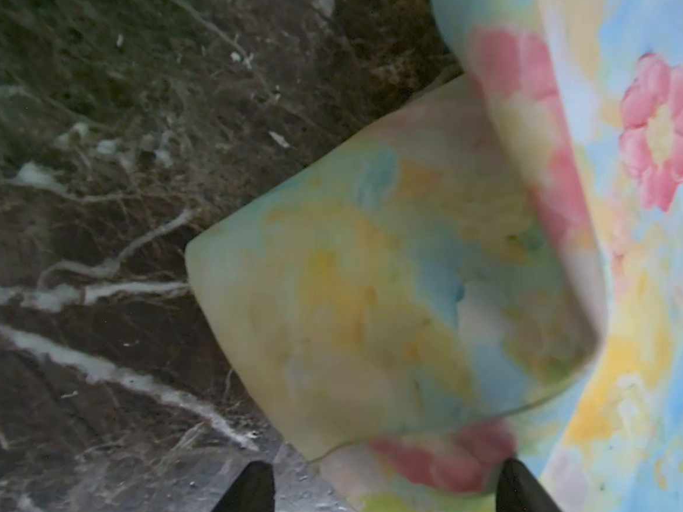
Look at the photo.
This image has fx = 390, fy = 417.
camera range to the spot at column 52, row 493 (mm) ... 122
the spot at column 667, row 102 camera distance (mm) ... 122
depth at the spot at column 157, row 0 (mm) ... 132
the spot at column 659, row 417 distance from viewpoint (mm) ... 146
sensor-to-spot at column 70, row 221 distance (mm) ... 125
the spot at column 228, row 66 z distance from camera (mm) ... 137
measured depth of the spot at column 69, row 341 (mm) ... 124
